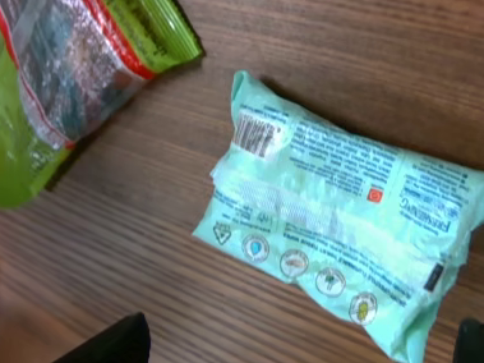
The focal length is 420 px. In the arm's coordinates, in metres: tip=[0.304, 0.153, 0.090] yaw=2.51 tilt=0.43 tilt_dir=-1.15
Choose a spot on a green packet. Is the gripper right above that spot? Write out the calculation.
Green packet: pixel (346, 212)
Spot straight below the gripper: (372, 236)
Error right in the picture ≈ -0.011 m
Error up in the picture ≈ 0.008 m
Picture right, in the arm's axes = (cos(yaw), sin(yaw)) = (cos(2.51), sin(2.51)) = (-0.807, 0.590)
Picture up, in the arm's axes = (-sin(yaw), cos(yaw)) = (-0.590, -0.807)
Move = error right × picture right + error up × picture up = -0.011 × (-0.807, 0.590) + 0.008 × (-0.590, -0.807) = (0.004, -0.013) m
New position = tip + move = (0.304, 0.153) + (0.004, -0.013) = (0.308, 0.140) m
Length of the move = √(0.004² + (-0.013)²) = 0.014 m
Lined up (within 0.02 m)? 0.014 < 0.02, so yes
